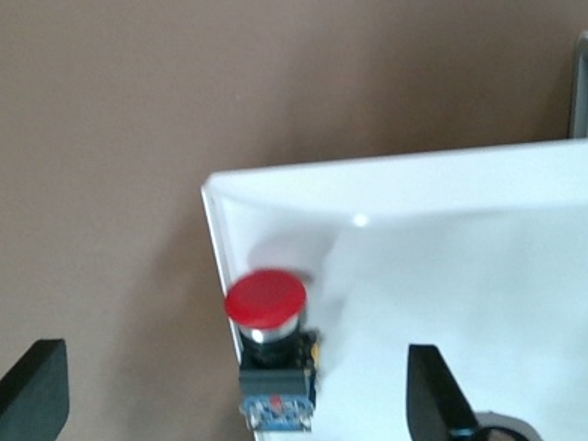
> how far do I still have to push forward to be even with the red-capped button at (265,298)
3.9 inches ahead.
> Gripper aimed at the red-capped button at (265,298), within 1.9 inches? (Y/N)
Y
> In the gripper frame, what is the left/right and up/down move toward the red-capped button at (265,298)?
You'd move 0.2 inches to the right and 0.8 inches down.
